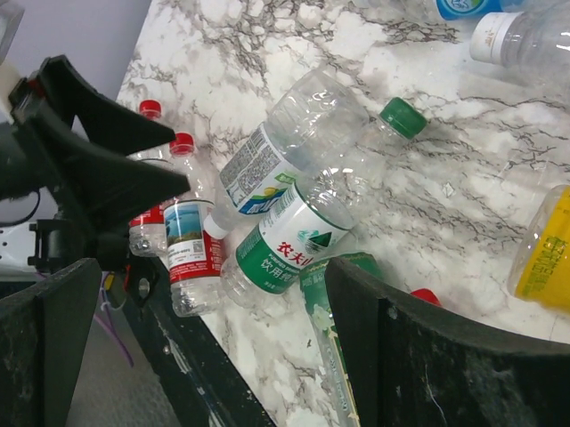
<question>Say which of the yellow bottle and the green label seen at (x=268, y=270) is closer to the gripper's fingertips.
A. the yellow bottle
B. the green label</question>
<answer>A.</answer>
